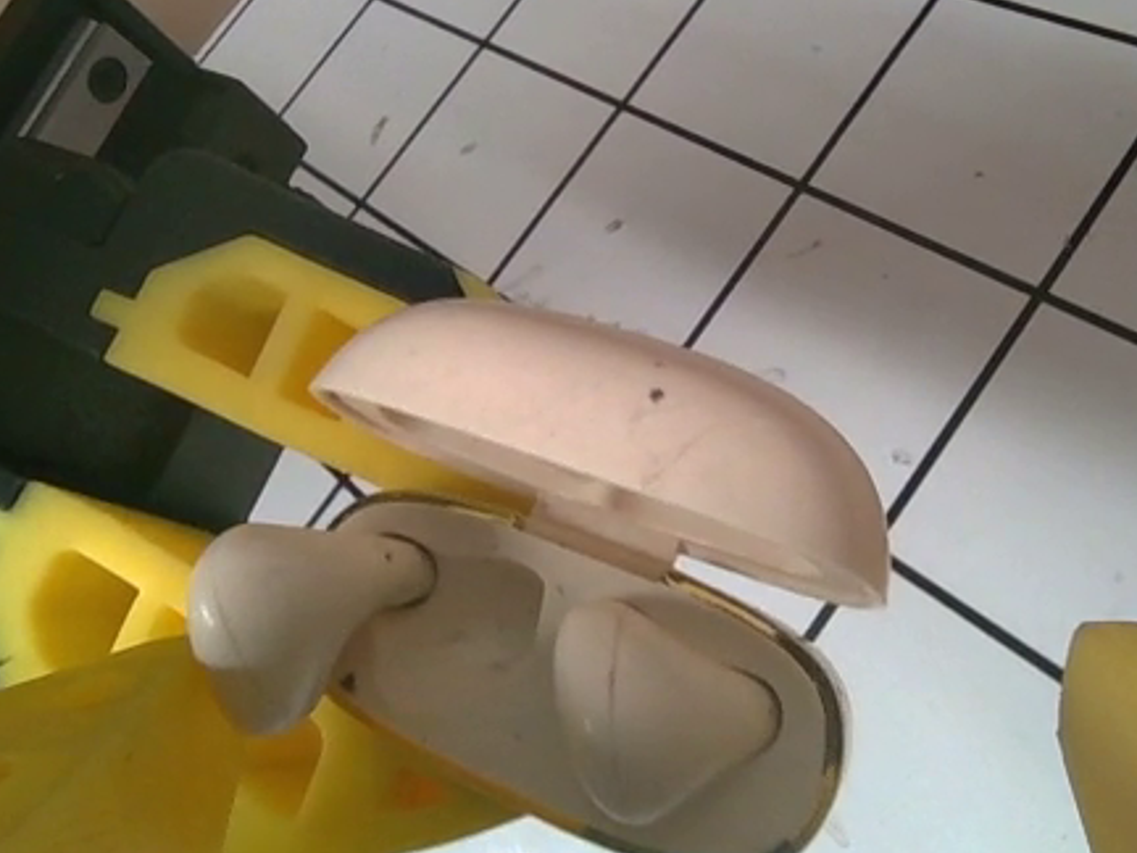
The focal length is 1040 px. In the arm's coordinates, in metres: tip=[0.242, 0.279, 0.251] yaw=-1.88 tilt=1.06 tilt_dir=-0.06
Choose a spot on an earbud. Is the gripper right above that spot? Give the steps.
Earbud: pixel (277, 596)
Spot straight below the gripper: (648, 686)
Offset right in the picture ≈ -0.021 m
Offset up in the picture ≈ 0.005 m
Picture right, in the arm's axes = (cos(yaw), sin(yaw)) = (cos(-1.88), sin(-1.88)) = (-0.304, -0.953)
Picture up, in the arm's axes = (-sin(yaw), cos(yaw)) = (0.953, -0.304)
Move = offset right × picture right + offset up × picture up = -0.021 × (-0.304, -0.953) + 0.005 × (0.953, -0.304) = (0.011, 0.018) m
Goal = tip + move = (0.242, 0.279) + (0.011, 0.018) = (0.253, 0.297) m
Length of the move = √(0.011² + 0.018²) = 0.021 m
Lined up (within 0.02 m)? 0.021 ≥ 0.02, so no
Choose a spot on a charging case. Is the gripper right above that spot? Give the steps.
Charging case: pixel (654, 451)
Spot straight below the gripper: (648, 686)
Offset right in the picture ≈ 0.011 m
Offset up in the picture ≈ 0.013 m
Picture right, in the arm's axes = (cos(yaw), sin(yaw)) = (cos(-1.88), sin(-1.88)) = (-0.304, -0.953)
Picture up, in the arm's axes = (-sin(yaw), cos(yaw)) = (0.953, -0.304)
Move = offset right × picture right + offset up × picture up = 0.011 × (-0.304, -0.953) + 0.013 × (0.953, -0.304) = (0.009, -0.014) m
Goal = tip + move = (0.242, 0.279) + (0.009, -0.014) = (0.251, 0.265) m
Length of the move = √(0.009² + (-0.014)²) = 0.017 m
Lined up (within 0.02 m)? 0.017 < 0.02, so yes
